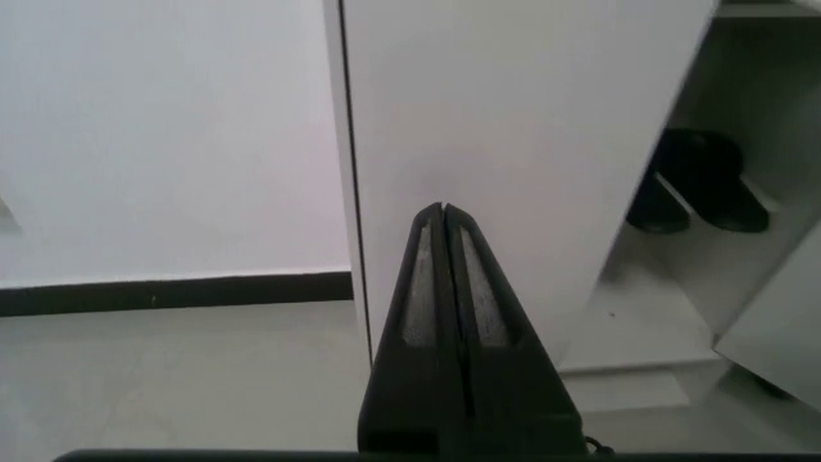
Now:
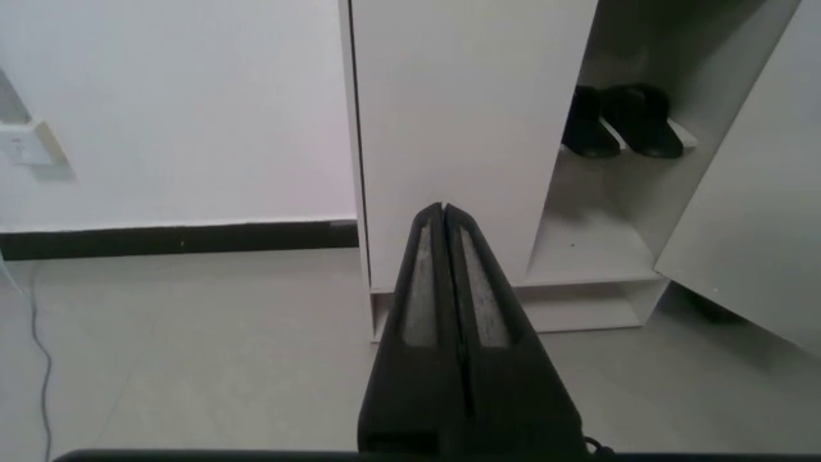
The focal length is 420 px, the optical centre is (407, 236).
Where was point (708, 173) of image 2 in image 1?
[803, 252]
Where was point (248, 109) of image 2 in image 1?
[224, 153]
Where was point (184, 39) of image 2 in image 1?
[141, 72]
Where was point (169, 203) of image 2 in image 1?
[137, 255]
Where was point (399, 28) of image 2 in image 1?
[409, 90]
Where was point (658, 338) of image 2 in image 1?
[712, 421]
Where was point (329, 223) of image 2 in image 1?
[321, 275]
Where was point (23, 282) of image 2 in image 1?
out of view
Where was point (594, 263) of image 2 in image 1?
[640, 341]
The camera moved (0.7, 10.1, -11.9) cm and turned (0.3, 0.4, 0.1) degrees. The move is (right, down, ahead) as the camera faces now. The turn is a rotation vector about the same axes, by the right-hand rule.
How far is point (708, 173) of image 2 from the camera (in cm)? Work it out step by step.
Same point in image 1: (803, 252)
Lens distortion: small
Corrected for the turn = (803, 252) rotated by (-0.3, -0.4, -0.1) degrees = (798, 253)
Disparity in x = 798 - 708 = 90 px
Pixels from centre = 798 - 407 = 391 px
Depth = (focal length × move right - pixels from centre × move ahead) / disparity = (420 × 0.7 - 391 × (-11.9)) / 90 = (294 - (-4652.9)) / 90 = 4946.9 / 90 = 55.0 cm
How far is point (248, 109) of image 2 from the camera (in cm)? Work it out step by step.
Same point in image 1: (224, 153)
Lens distortion: small
Corrected for the turn = (224, 153) rotated by (-0.3, -0.4, -0.1) degrees = (221, 155)
Disparity in y = 155 - 109 = 46 px
Pixels from centre = 155 - 236 = -81 px
Depth = (focal length × move down - pixels from centre × move ahead) / disparity = (420 × 10.1 - (-81) × (-11.9)) / 46 = (4242 - 963.9) / 46 = 3278.1 / 46 = 71.3 cm
